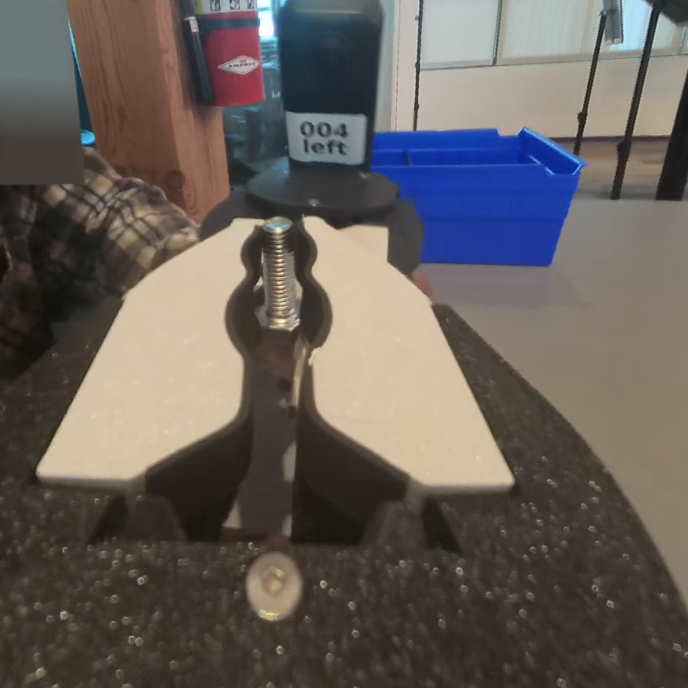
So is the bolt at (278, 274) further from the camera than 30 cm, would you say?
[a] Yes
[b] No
[b]
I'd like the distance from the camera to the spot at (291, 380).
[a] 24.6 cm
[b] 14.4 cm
[a]
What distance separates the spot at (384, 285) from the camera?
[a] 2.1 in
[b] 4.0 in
[b]
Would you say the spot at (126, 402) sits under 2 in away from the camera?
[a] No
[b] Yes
[a]
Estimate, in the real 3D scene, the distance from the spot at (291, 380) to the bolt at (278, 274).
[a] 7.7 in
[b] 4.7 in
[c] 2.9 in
[b]
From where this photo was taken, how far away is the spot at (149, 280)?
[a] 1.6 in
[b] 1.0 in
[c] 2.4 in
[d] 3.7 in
[d]
